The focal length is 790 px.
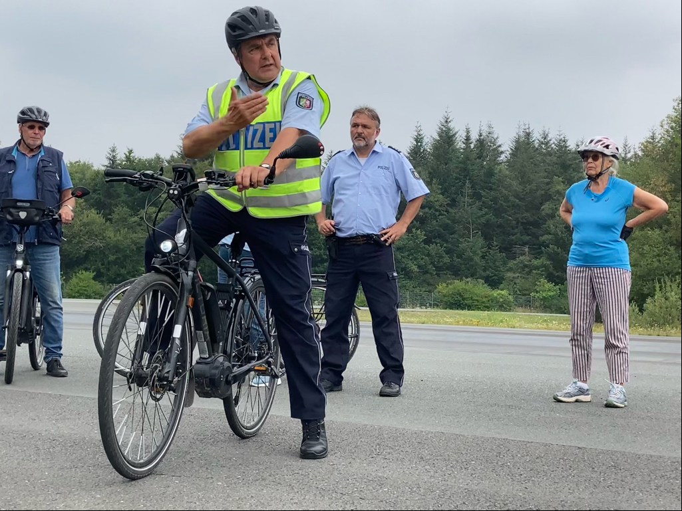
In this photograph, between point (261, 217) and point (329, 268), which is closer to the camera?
point (261, 217)

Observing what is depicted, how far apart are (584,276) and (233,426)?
114 inches

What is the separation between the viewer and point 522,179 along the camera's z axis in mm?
60094

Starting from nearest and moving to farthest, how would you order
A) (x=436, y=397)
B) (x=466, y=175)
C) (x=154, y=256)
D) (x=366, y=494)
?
(x=366, y=494) → (x=154, y=256) → (x=436, y=397) → (x=466, y=175)

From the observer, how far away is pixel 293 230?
3.88m

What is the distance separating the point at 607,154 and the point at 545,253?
4864 cm

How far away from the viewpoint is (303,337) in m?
3.96

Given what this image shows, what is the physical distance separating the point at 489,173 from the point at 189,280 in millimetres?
63057

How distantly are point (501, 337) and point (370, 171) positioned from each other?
770 cm

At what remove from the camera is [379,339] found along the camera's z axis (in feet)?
20.6

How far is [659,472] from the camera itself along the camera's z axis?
297 centimetres

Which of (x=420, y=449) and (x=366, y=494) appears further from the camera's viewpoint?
(x=420, y=449)

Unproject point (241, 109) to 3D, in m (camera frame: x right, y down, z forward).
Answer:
(-0.44, -0.64, 3.46)

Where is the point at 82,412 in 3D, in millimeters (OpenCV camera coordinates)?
(-1676, 1021, 5094)

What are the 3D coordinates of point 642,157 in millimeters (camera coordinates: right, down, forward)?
(1309, -428, 3416)

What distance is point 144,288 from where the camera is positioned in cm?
333

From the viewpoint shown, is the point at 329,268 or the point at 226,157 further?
the point at 329,268

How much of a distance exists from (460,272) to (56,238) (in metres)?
51.2

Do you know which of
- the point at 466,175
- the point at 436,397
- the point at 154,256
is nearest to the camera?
the point at 154,256

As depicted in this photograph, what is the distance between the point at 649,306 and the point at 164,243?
2056mm

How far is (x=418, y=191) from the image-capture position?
6.45 m

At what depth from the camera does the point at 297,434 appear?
4.43 metres

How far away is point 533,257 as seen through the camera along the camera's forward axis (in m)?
54.8
